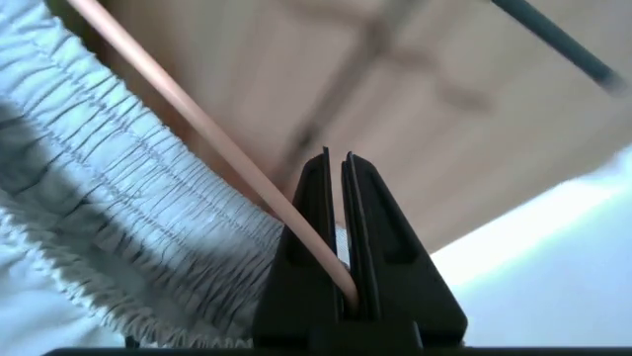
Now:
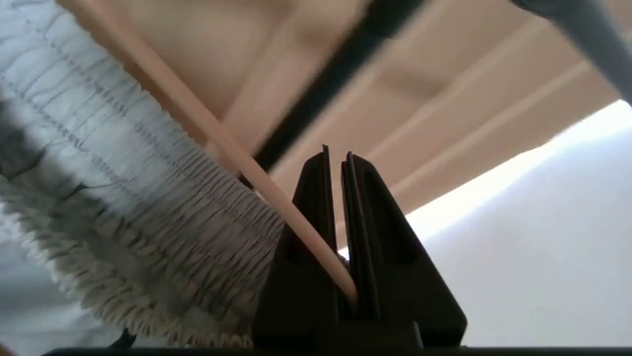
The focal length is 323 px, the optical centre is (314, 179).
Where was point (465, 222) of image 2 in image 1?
[519, 250]
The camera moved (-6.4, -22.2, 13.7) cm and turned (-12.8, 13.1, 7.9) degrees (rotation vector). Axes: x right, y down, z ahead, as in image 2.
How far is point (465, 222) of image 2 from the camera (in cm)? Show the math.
In image 1: (519, 250)
Lens distortion: small
Without the rotation = (519, 250) rotated by (12.8, -13.1, -7.9) degrees = (427, 153)
Disparity in y = 153 - 222 = -69 px
Pixels from centre = 153 - 179 = -26 px
Depth = (focal length × move down - pixels from centre × move ahead) / disparity = (323 × (-22.2) - (-26) × 13.7) / (-69) = (-7170.6 - (-356.2)) / (-69) = -6814.4 / (-69) = 98.8 cm
